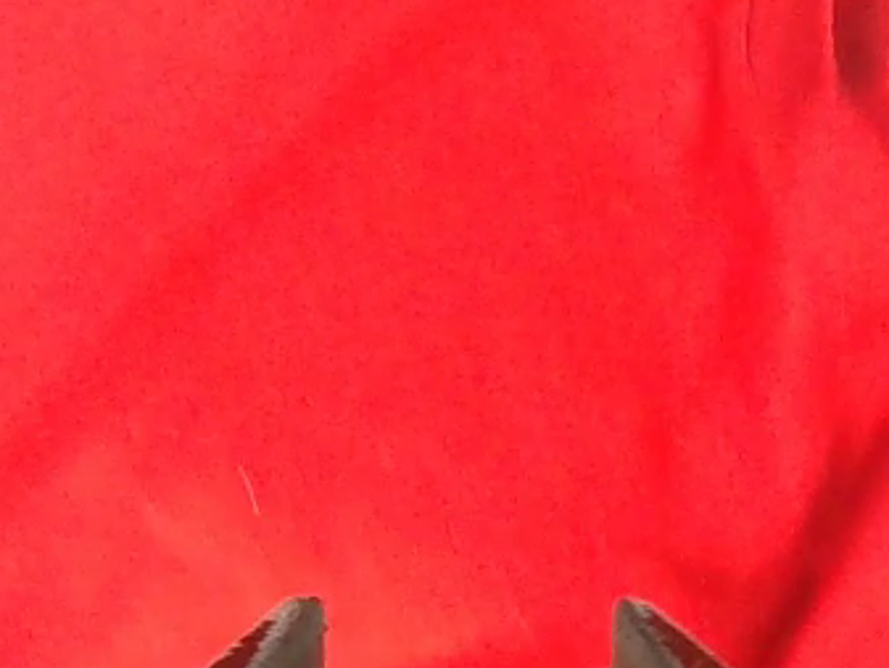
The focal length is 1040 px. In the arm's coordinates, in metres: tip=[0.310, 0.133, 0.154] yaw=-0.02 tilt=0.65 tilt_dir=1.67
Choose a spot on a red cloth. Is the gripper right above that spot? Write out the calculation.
Red cloth: at (473, 244)
Going straight down, the gripper lands at: (515, 448)
Offset right in the picture ~ -0.011 m
Offset up in the picture ~ 0.055 m
Picture right, in the arm's axes = (cos(yaw), sin(yaw)) = (cos(-0.02), sin(-0.02)) = (1.000, -0.020)
Picture up, in the arm's axes = (-sin(yaw), cos(yaw)) = (0.020, 1.000)
Move = offset right * picture right + offset up * picture up = -0.011 * (1.000, -0.020) + 0.055 * (0.020, 1.000) = (-0.010, 0.055) m
New position = tip + move = (0.310, 0.133) + (-0.010, 0.055) = (0.300, 0.188) m
Length of the move = sqrt((-0.010)**2 + 0.055**2) = 0.056 m
Lined up (within 0.02 m)? 0.056 >= 0.02, so no
